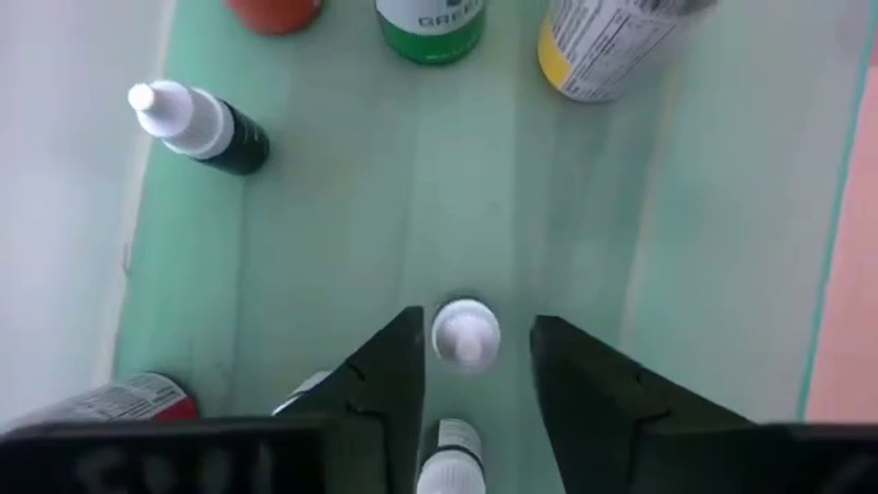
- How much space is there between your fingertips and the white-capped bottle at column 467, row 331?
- 1.0 cm
